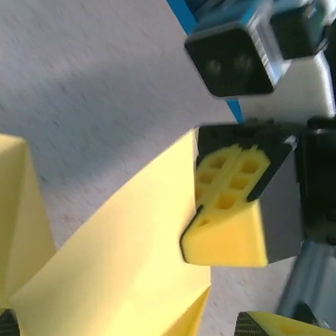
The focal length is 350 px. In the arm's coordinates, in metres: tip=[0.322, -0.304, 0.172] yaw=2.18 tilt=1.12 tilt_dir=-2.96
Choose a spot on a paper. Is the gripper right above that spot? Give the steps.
Paper: at (104, 298)
Spot straight below the gripper: (72, 335)
Error right in the image ≈ 0.011 m
Error up in the image ≈ 0.013 m
Image right, in the arm's axes = (cos(yaw), sin(yaw)) = (cos(2.18), sin(2.18)) = (-0.572, 0.820)
Image up, in the arm's axes = (-sin(yaw), cos(yaw)) = (-0.820, -0.572)
Move = error right × image right + error up × image up = 0.011 × (-0.572, 0.820) + 0.013 × (-0.820, -0.572) = (-0.017, 0.002) m
New position = tip + move = (0.322, -0.304) + (-0.017, 0.002) = (0.305, -0.302) m
Length of the move = √((-0.017)² + 0.002²) = 0.017 m
Lined up (within 0.02 m)? 0.017 < 0.02, so yes
